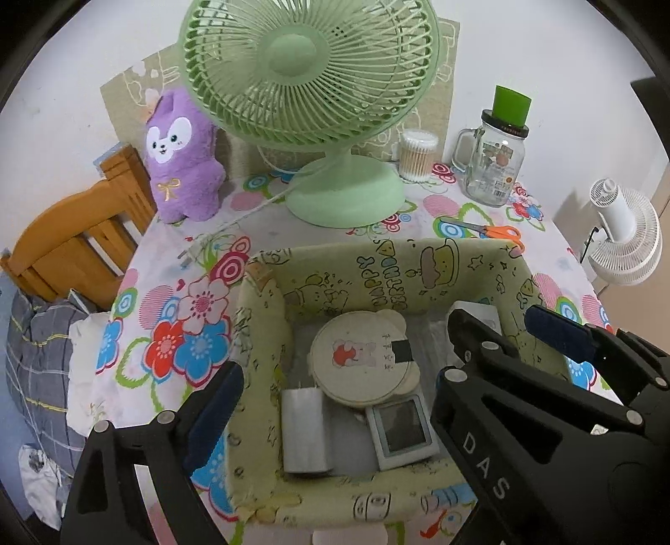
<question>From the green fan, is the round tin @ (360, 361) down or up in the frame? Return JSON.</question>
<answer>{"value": "down"}</answer>
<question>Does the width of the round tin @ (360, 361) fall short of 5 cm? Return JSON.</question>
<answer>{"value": false}</answer>
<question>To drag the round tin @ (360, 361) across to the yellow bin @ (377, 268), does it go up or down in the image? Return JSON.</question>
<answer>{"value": "up"}</answer>
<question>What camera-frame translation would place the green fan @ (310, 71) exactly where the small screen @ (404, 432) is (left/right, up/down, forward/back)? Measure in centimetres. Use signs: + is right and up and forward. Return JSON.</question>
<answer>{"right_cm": 6.6, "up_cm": -25.2, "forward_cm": 2.5}</answer>
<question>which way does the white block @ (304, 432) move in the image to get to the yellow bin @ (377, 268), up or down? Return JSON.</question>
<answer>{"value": "up"}</answer>
